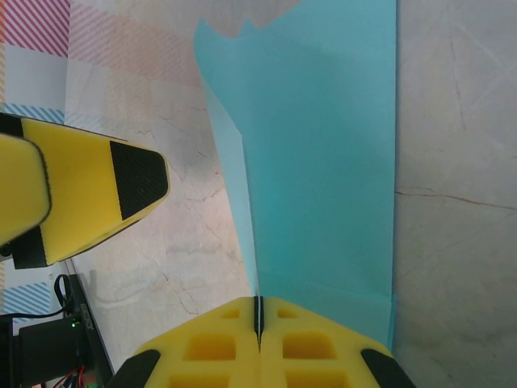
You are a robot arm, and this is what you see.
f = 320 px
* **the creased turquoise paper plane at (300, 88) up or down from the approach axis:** up
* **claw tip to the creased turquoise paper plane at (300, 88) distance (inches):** 3.1
